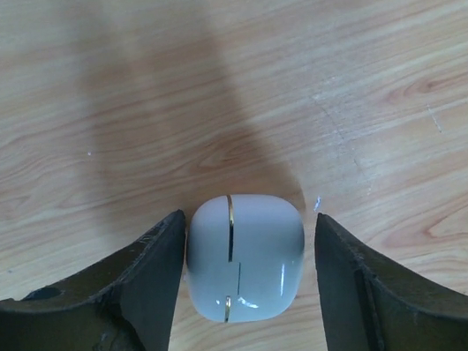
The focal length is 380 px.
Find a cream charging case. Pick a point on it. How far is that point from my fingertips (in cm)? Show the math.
Where the fingertips would meet: at (249, 221), depth ≈ 14.9 cm
Cream charging case: at (245, 245), depth ≈ 13.3 cm
Forward = object depth − fingertip depth = 13.3 − 14.9 = -1.6 cm
Right of the fingertips ≈ -0.1 cm
Down from the fingertips ≈ 0.7 cm
Straight-line distance = √(forward² + right² + down²) = √((-1.6)² + (-0.1)² + 0.7²) = 1.7 cm
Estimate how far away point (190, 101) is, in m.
0.14
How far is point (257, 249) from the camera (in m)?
0.13
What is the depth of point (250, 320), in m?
0.14
